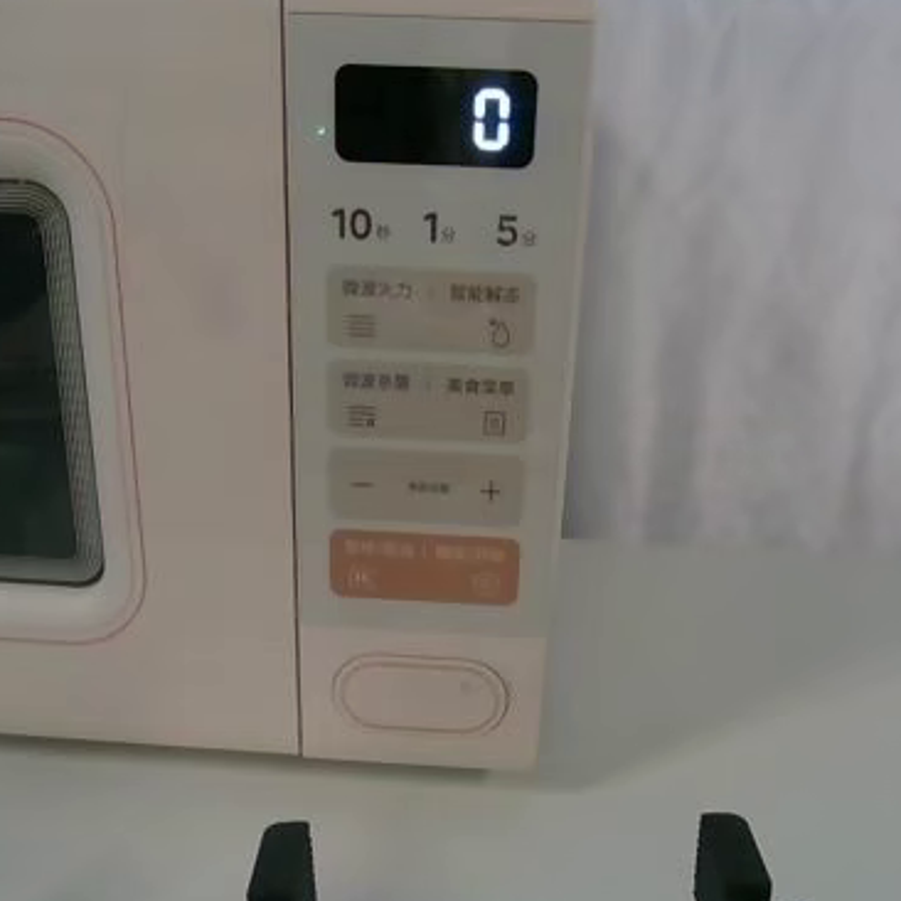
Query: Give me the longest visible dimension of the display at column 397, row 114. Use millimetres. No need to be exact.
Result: About 52 millimeters
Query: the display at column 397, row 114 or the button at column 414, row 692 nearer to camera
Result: The display
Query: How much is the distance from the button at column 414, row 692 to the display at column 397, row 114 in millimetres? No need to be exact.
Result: About 176 millimeters
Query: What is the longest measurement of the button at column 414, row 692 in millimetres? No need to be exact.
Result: About 58 millimeters
